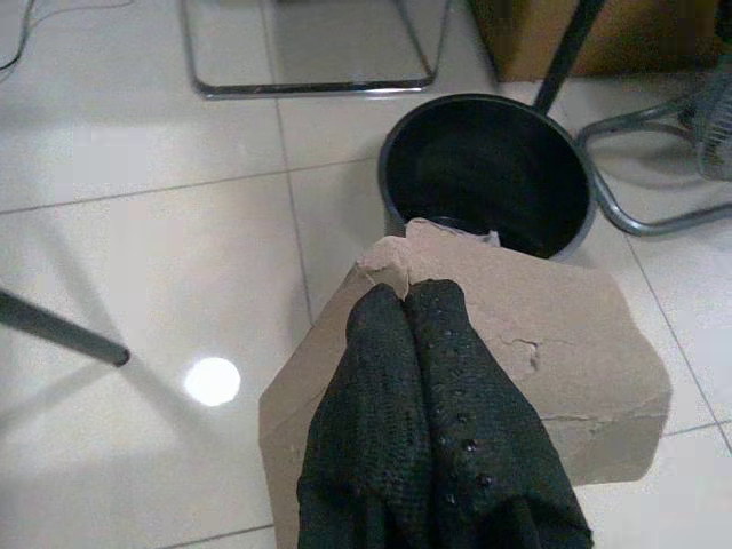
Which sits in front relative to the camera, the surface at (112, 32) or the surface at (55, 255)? surface at (55, 255)
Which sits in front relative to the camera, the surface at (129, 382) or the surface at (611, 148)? surface at (129, 382)
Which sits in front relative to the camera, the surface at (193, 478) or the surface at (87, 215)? surface at (193, 478)
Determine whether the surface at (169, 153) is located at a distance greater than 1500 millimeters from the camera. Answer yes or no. no
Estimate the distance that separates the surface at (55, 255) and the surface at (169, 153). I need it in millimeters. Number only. 254
